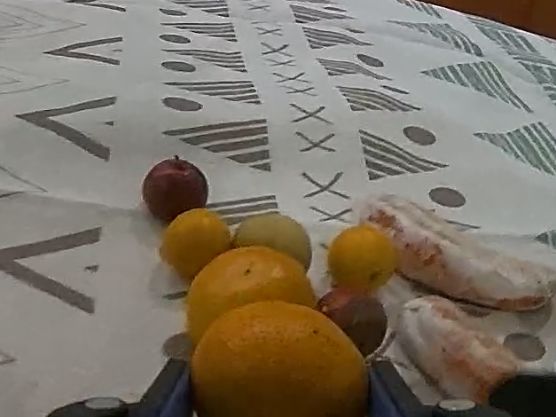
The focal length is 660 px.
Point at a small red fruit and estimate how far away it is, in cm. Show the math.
Location: (173, 189)
Endpoints: (144, 201), (203, 174)
Apparent span = sqrt((203 - 144)**2 + (201 - 174)**2) = 65 px
True span ~ 2.5 cm
Distance = focal length * true span / apparent span = 660 * 2.5 / 65 = 25.4 cm
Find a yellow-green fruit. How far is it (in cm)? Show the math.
Location: (271, 229)
Endpoints: (240, 224), (311, 248)
Apparent span = sqrt((311 - 240)**2 + (248 - 224)**2) = 75 px
True span ~ 2.6 cm
Distance = focal length * true span / apparent span = 660 * 2.6 / 75 = 22.9 cm
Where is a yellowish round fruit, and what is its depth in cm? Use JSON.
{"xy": [277, 377], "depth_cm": 13.5}
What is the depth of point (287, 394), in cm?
13.4
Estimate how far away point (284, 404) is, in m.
0.134
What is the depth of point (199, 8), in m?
0.438
